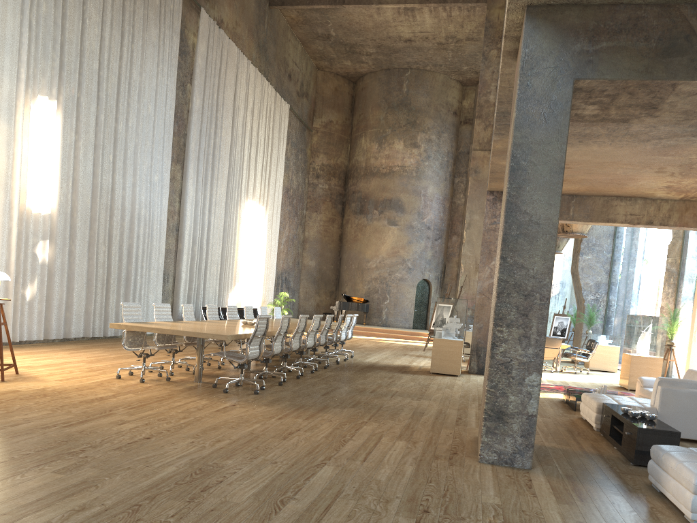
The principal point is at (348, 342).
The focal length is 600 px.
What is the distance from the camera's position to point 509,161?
5.08 m

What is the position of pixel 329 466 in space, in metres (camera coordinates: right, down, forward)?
(-0.15, 0.97, 4.65)

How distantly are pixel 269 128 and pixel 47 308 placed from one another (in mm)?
12642

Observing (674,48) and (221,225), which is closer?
(674,48)

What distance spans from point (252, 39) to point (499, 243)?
56.4 ft

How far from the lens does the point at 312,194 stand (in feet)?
89.8

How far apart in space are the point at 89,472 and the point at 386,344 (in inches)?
642

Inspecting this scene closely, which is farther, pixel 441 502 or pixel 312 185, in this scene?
pixel 312 185

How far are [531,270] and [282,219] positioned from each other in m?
20.2

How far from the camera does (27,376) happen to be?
751cm

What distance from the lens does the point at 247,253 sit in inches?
808

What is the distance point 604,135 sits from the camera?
8.15 m

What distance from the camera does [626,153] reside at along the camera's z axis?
8.92 metres

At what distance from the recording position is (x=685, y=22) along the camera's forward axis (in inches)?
185

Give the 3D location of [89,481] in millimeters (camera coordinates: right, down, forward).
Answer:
(-1661, 889, 3835)

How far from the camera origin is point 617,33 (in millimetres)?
4810

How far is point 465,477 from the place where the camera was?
185 inches

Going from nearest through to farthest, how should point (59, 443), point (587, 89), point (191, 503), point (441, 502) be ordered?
point (191, 503)
point (441, 502)
point (59, 443)
point (587, 89)

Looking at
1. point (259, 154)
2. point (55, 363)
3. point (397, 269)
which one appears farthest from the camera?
point (397, 269)

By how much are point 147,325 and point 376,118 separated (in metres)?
21.5

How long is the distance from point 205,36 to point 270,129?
5498 mm

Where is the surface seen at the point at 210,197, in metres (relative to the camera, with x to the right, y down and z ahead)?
(-4.01, -4.20, 17.38)

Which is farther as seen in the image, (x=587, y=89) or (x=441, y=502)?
(x=587, y=89)
